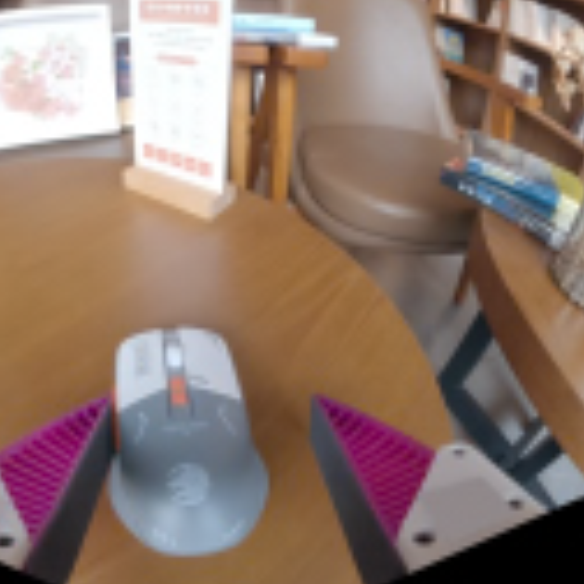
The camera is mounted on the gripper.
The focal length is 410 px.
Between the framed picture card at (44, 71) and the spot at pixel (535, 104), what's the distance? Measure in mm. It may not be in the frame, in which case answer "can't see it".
About 1078 mm
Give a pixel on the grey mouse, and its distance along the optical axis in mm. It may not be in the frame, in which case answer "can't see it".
(192, 438), 130 mm
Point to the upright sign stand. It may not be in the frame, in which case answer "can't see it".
(183, 90)
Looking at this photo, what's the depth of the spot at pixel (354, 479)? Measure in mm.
About 104 mm
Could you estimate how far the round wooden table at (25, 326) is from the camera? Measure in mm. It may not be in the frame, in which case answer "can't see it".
About 221 mm
